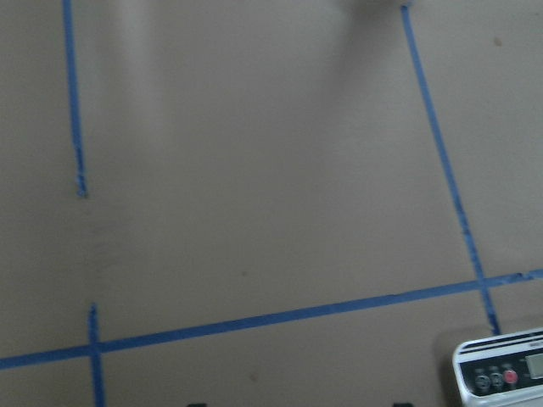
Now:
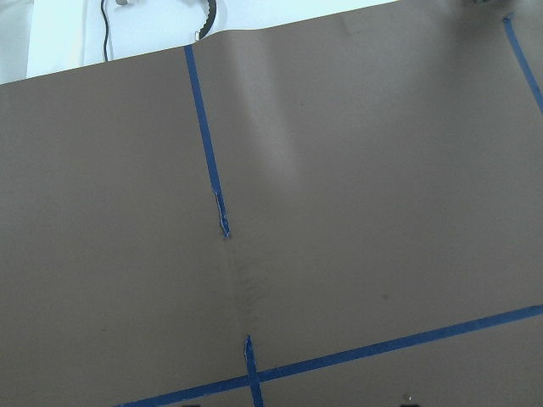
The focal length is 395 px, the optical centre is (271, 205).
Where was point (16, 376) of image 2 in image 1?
out of view
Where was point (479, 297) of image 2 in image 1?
[340, 279]
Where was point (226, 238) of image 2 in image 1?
[82, 198]
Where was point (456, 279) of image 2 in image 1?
[320, 260]
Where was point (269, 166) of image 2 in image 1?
[141, 124]
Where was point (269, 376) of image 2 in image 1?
[111, 348]
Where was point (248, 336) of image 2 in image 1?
[93, 303]
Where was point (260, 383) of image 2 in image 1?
[101, 354]
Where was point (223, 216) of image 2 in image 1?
[80, 174]
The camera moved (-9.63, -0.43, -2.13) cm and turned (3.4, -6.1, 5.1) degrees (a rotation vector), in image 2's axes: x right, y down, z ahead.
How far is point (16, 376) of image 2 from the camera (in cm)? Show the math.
Same point in image 1: out of view, so can't triangulate
Depth: about 40.4 cm
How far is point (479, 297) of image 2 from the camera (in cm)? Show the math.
Same point in image 1: (340, 279)
Lens distortion: small
With the camera's turn undone = (340, 279) rotated by (-3.4, 6.1, -5.1) degrees = (393, 297)
Shift in x = 393 - 479 = -86 px
Pixels from centre = 393 - 271 = 122 px
Depth = (focal length * move right - pixels from centre * move ahead) / shift = (395 * (-9.63) - 122 * (-2.13)) / (-86) = (-3803.85 - (-259.86)) / (-86) = -3543.99 / (-86) = 41.2 cm
